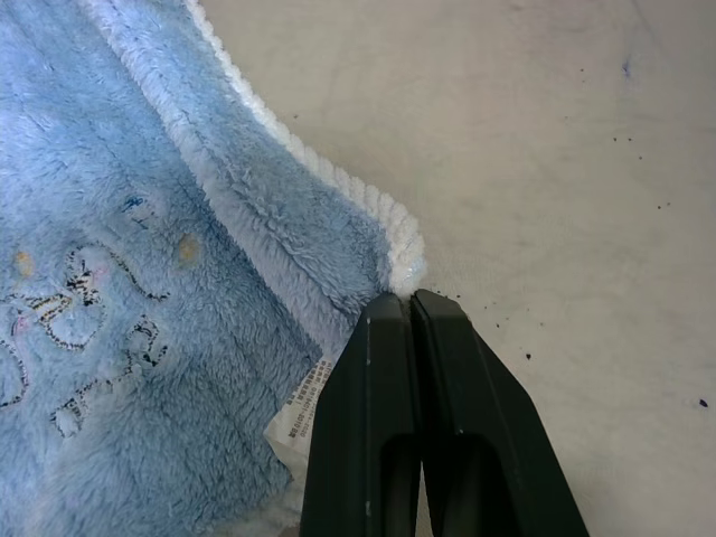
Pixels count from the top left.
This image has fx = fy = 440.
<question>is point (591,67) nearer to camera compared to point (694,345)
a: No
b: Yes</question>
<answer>a: No</answer>
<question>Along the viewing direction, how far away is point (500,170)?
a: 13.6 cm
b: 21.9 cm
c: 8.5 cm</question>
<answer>a: 13.6 cm</answer>
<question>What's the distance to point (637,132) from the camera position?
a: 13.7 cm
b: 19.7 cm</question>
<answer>a: 13.7 cm</answer>
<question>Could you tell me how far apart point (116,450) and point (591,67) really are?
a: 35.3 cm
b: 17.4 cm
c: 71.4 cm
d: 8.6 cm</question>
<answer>b: 17.4 cm</answer>
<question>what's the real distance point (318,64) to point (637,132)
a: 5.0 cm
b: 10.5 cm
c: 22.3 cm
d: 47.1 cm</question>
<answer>b: 10.5 cm</answer>
